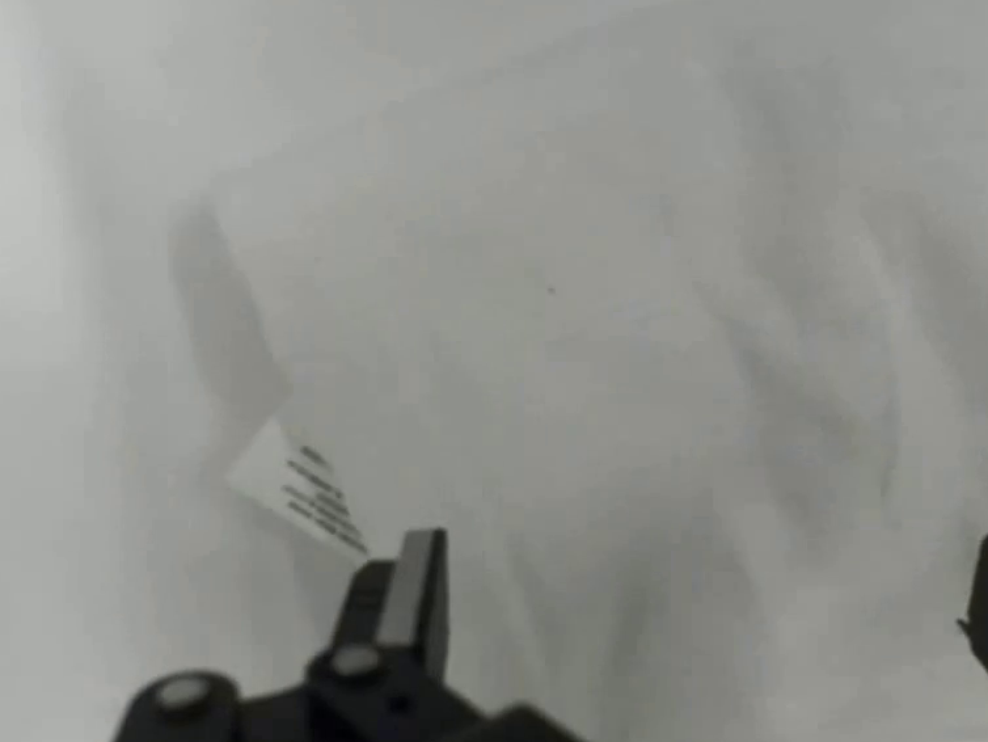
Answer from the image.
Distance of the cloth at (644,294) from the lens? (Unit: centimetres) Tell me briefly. The depth of the cloth at (644,294) is 21.0 cm.
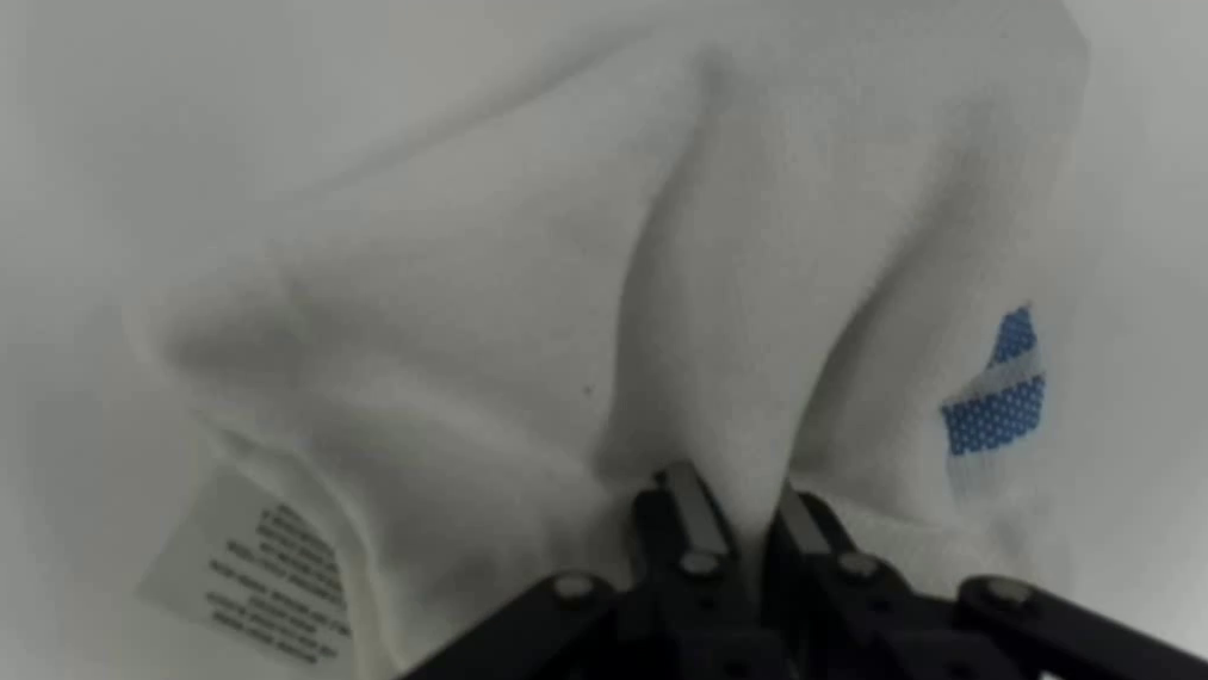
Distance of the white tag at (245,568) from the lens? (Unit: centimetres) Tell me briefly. The depth of the white tag at (245,568) is 17.4 cm.
